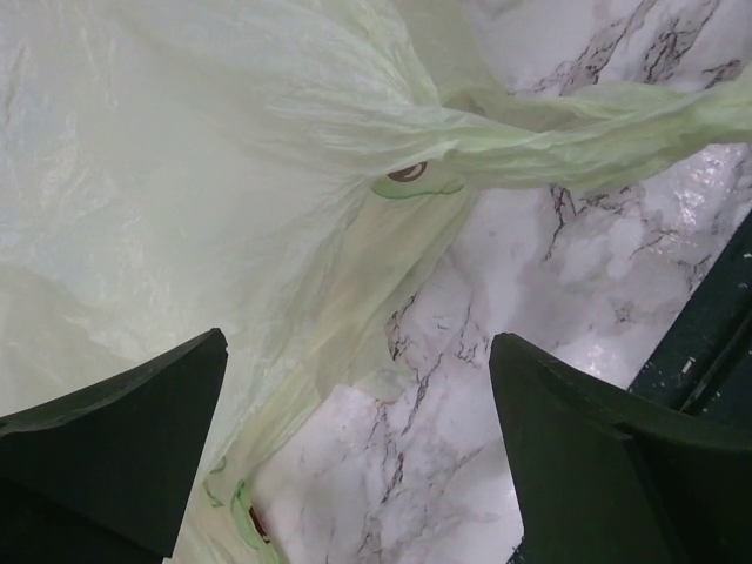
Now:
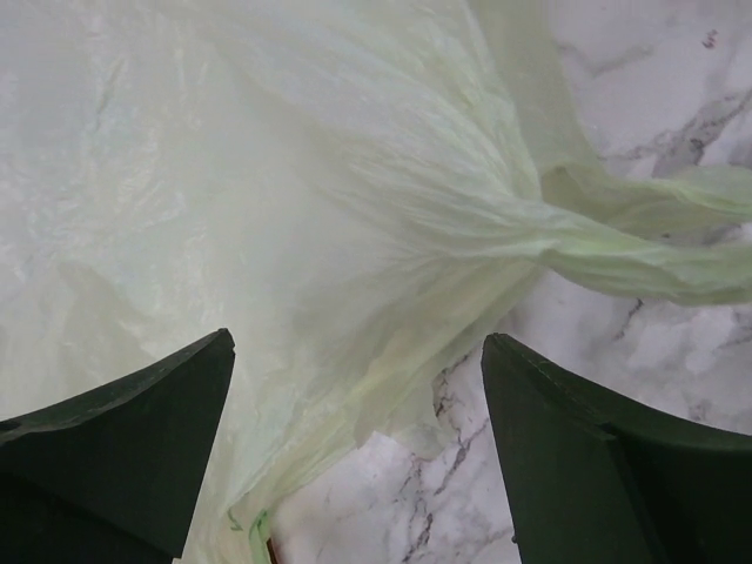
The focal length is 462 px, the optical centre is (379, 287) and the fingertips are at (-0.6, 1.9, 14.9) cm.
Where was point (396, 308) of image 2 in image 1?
[332, 242]
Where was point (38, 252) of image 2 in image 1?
out of view
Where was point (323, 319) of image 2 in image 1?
[268, 270]
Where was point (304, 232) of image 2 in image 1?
[238, 190]
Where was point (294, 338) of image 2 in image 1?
[244, 297]
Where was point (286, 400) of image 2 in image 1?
[245, 363]
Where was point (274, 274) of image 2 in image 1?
[215, 239]
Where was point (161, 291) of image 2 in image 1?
[104, 280]
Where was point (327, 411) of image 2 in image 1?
[286, 367]
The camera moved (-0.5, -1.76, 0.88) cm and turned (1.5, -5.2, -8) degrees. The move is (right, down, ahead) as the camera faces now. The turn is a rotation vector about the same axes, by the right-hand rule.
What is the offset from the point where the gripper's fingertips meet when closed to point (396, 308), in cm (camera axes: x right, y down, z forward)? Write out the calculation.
In image 1: (332, 242)
Lens distortion: small
Without the rotation = (332, 242) rotated by (-1.5, 5.2, 8) degrees = (380, 251)
Shift in y = 251 − 308 = -57 px
Pixels from centre = 251 − 287 = -36 px
Depth = (focal length × move down − pixels from centre × move ahead) / shift = (462 × (-1.76) − (-36) × 0.88) / (-57) = (-813.12 − (-31.68)) / (-57) = -781.44 / (-57) = 13.7 cm
Right of the camera = (x − centre x) × depth / focal length = (396 − 379) × 13.7 / 462 = 0.5 cm
Down from the camera = (y − centre y) × depth / focal length = (308 − 287) × 13.7 / 462 = 0.6 cm
Offset = (right, down, depth) − fingertips = (0.5, 0.6, 13.7) − (-0.6, 1.9, 14.9) = (1.1, -1.3, -1.2) cm
If I closed now, would that point be between the fingertips? maybe
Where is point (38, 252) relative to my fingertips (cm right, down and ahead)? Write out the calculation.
In image 1: out of view, so can't triangulate
Depth ≈ 24.4 cm
Right of the camera ≈ -18.3 cm
Down from the camera ≈ -1.9 cm
Offset = (right, down, depth) − fingertips = (-18.3, -1.9, 24.4) − (-0.6, 1.9, 14.9) = (-17.7, -3.8, 9.5) cm
If I closed now, would that point be between the fingertips? no
